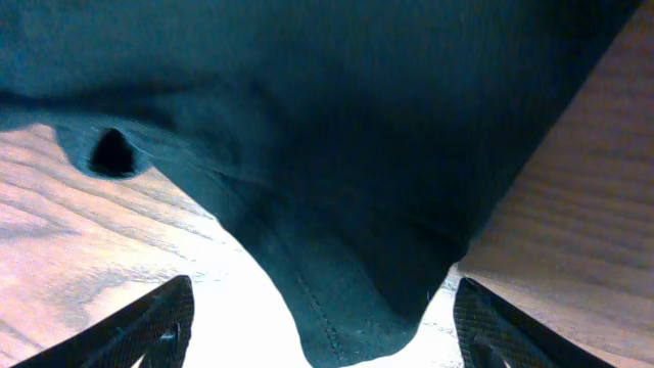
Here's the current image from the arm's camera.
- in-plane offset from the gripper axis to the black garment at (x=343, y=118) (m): right by 0.006, up by 0.047
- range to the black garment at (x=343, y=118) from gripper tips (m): 0.056
